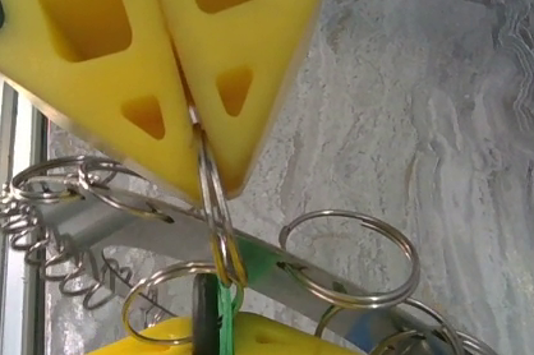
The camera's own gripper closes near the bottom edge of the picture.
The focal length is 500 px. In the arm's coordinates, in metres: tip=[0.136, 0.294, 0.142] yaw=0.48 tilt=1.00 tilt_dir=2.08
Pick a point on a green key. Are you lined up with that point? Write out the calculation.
Green key: pixel (226, 336)
Spot straight below the gripper: (214, 340)
Gap right in the image: about 0.003 m
Gap up in the image: about -0.003 m
Image right, in the arm's axes = (cos(yaw), sin(yaw)) = (cos(0.48), sin(0.48)) = (0.887, 0.462)
Image up, in the arm's axes = (-sin(yaw), cos(yaw)) = (-0.462, 0.887)
Move = gap right * image right + gap up * image up = 0.003 * (0.887, 0.462) + (-0.003) * (-0.462, 0.887) = (0.004, -0.001) m
New position = tip + move = (0.136, 0.294) + (0.004, -0.001) = (0.140, 0.293) m
Length of the move = sqrt(0.004^2 + (-0.001)^2) = 0.004 m
Lined up (within 0.02 m)? 0.004 < 0.02, so yes
